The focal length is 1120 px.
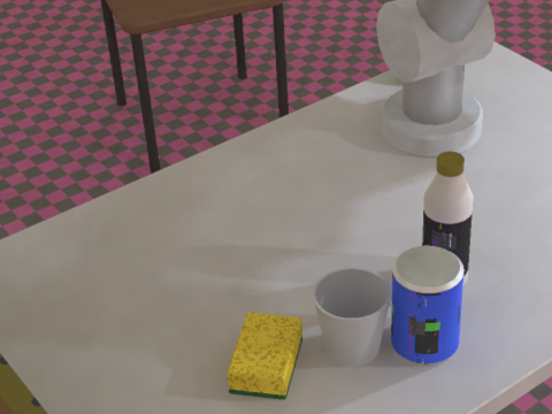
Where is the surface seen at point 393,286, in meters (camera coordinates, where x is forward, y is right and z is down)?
(1.159, 0.122, 0.083)

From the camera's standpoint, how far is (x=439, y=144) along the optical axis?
1.479m

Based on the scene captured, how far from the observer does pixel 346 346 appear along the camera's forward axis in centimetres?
117.4

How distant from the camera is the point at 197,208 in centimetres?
143.4

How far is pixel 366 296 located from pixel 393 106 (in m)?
0.405

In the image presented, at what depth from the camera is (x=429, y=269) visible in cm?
114.9

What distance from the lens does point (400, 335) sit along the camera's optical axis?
3.878 ft

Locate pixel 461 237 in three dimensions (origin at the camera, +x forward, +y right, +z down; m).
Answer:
(1.240, 0.206, 0.034)

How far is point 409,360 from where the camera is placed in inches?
46.96

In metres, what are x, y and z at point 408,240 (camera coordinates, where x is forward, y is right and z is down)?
(1.360, 0.162, 0.041)

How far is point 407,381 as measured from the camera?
1.177m

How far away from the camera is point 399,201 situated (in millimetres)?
1423

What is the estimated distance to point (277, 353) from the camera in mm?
1175
